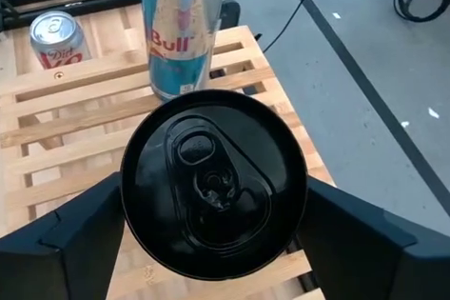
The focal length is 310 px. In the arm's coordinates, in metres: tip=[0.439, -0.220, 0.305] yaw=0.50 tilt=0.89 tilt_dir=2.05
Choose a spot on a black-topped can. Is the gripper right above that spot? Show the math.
Black-topped can: at (212, 181)
Where the gripper would land: (211, 183)
Offset right in the picture ~ -0.001 m
Offset up in the picture ~ -0.004 m
Picture right, in the arm's axes = (cos(yaw), sin(yaw)) = (cos(0.50), sin(0.50)) = (0.878, 0.479)
Picture up, in the arm's axes = (-sin(yaw), cos(yaw)) = (-0.479, 0.878)
Move = offset right * picture right + offset up * picture up = -0.001 * (0.878, 0.479) + (-0.004) * (-0.479, 0.878) = (0.001, -0.004) m
Goal = tip + move = (0.439, -0.220) + (0.001, -0.004) = (0.440, -0.224) m
Distance to move = sqrt(0.001**2 + (-0.004)**2) = 0.004 m
Lined up (within 0.02 m)? 0.004 < 0.02, so yes
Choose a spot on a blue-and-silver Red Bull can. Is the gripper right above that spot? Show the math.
Blue-and-silver Red Bull can: at (184, 23)
Where the gripper would land: (211, 183)
Offset right in the picture ~ -0.010 m
Offset up in the picture ~ 0.114 m
Picture right, in the arm's axes = (cos(yaw), sin(yaw)) = (cos(0.50), sin(0.50)) = (0.878, 0.479)
Picture up, in the arm's axes = (-sin(yaw), cos(yaw)) = (-0.479, 0.878)
Move = offset right * picture right + offset up * picture up = -0.010 * (0.878, 0.479) + 0.114 * (-0.479, 0.878) = (-0.063, 0.095) m
Goal = tip + move = (0.439, -0.220) + (-0.063, 0.095) = (0.376, -0.125) m
Distance to move = sqrt((-0.063)**2 + 0.095**2) = 0.114 m
Lined up (within 0.02 m)? 0.114 >= 0.02, so no
